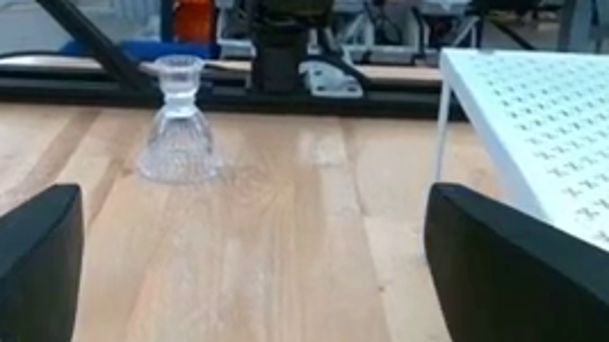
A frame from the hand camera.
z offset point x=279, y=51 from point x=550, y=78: 32.1 cm
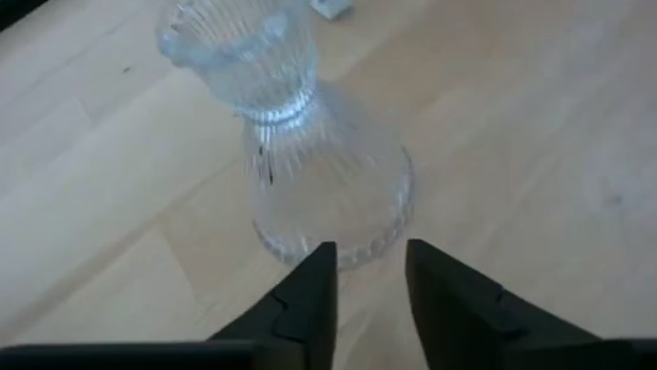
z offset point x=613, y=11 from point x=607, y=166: 3.0 cm
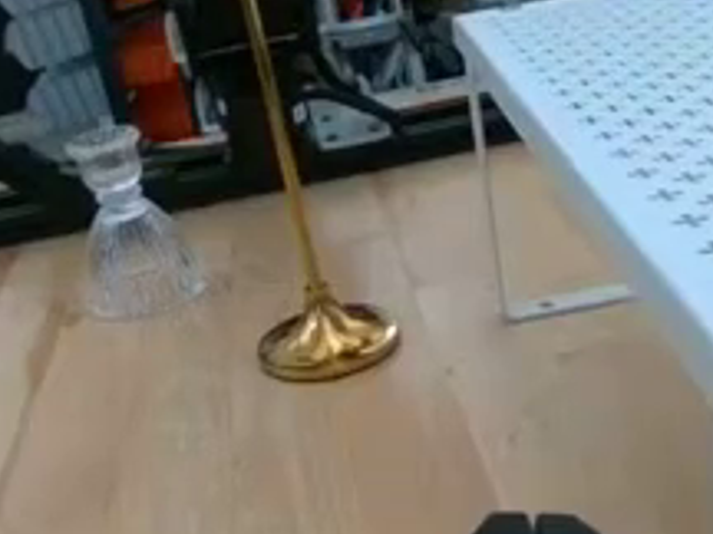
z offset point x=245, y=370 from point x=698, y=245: 29.9 cm
